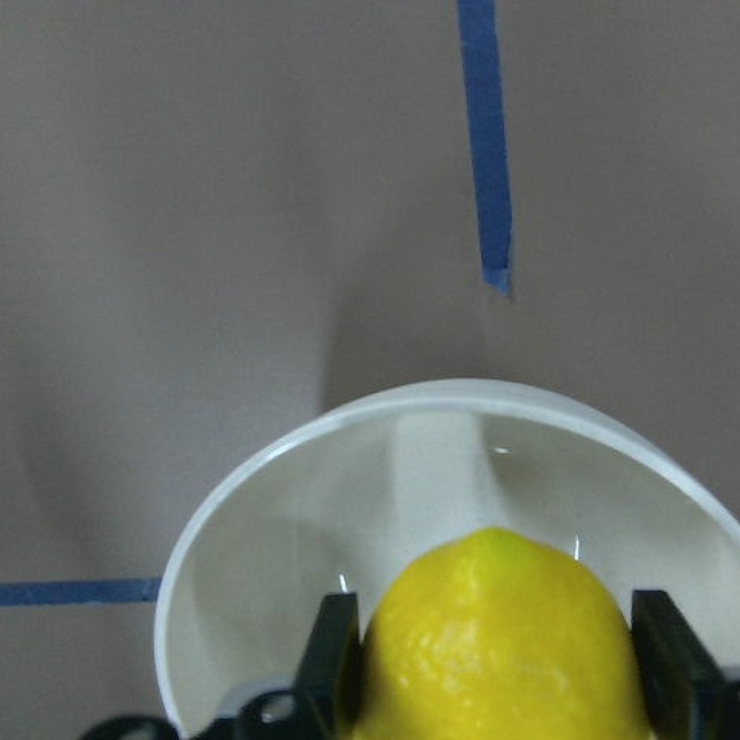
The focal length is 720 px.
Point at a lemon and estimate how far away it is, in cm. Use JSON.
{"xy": [497, 640], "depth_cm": 12.7}
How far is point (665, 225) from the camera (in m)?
0.200
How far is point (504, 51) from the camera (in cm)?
19.2
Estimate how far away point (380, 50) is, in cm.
19.6
